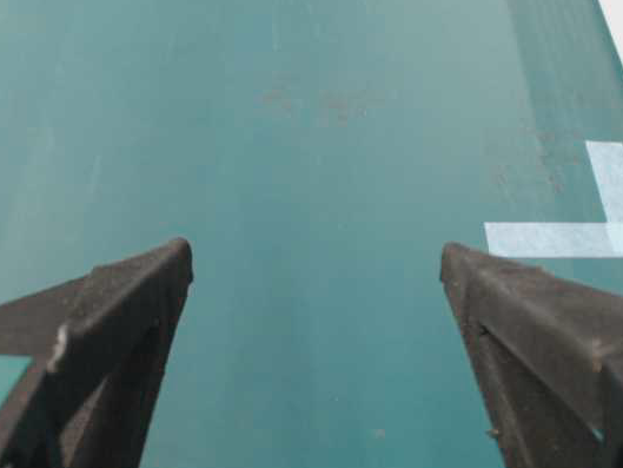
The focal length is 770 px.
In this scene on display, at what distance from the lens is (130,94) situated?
0.357 metres

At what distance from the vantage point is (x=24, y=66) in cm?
36.4

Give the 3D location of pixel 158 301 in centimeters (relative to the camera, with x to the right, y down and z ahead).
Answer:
(-2.6, 1.1, 13.1)

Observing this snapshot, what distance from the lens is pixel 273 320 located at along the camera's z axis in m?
0.291

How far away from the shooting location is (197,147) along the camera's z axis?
34.0 centimetres

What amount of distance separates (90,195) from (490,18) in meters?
0.231

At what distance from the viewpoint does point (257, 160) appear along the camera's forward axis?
1.109 ft

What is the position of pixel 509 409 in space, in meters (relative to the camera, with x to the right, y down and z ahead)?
(0.032, 0.028, 0.124)

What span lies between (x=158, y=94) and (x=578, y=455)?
0.284m

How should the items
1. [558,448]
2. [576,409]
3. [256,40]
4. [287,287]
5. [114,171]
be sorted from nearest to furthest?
[576,409] → [558,448] → [287,287] → [114,171] → [256,40]

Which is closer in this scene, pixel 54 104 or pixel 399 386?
pixel 399 386

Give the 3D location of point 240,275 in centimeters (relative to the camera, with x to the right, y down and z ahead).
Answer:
(-2.8, 1.6, 30.2)

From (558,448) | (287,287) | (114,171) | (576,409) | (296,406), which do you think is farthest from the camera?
(114,171)

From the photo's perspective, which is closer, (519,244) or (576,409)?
(576,409)

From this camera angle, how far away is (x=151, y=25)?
1.272 feet

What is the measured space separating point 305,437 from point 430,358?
0.057 m

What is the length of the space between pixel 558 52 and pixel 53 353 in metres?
0.361

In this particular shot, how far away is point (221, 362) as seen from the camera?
0.914 ft

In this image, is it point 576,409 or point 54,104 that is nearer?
point 576,409

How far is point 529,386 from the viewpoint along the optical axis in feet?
0.416

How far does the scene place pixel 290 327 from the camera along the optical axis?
0.289m

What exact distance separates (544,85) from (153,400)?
1.000 feet

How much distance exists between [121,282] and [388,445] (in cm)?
16.9
